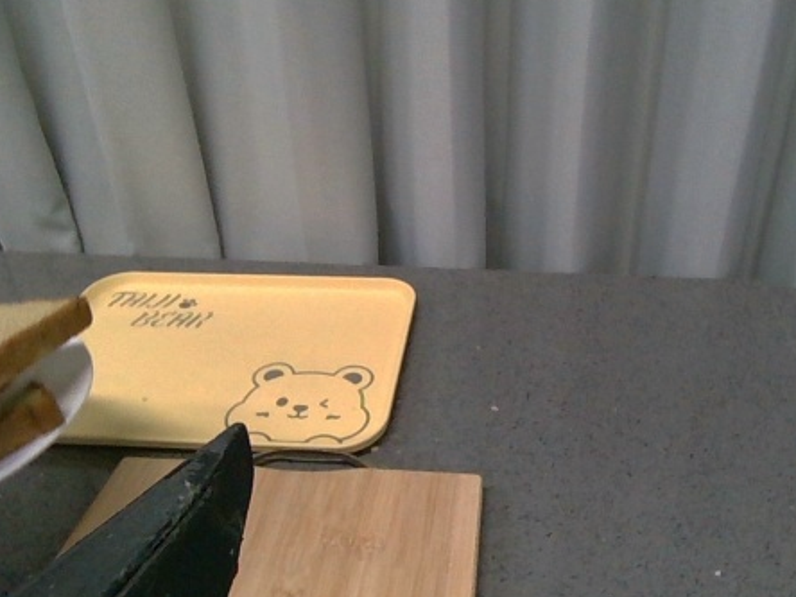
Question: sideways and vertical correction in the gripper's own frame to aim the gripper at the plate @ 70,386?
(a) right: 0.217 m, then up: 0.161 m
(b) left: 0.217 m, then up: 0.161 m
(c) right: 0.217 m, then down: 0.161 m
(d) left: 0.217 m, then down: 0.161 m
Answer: (d)

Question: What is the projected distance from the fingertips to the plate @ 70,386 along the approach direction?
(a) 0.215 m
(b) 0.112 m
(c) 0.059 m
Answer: (a)

